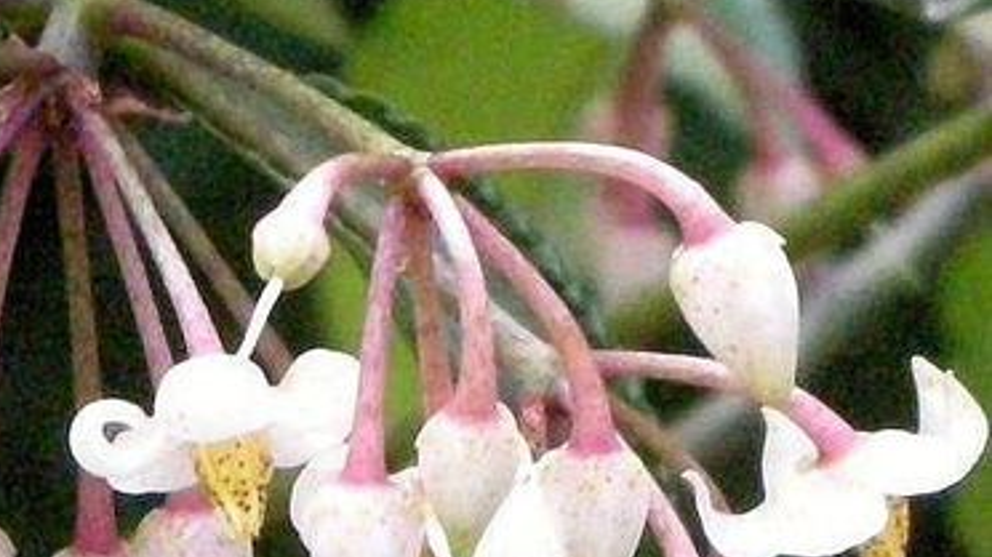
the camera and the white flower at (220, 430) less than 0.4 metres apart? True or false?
true

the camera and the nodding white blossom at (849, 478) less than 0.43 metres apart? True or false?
true

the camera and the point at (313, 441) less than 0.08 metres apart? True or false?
false

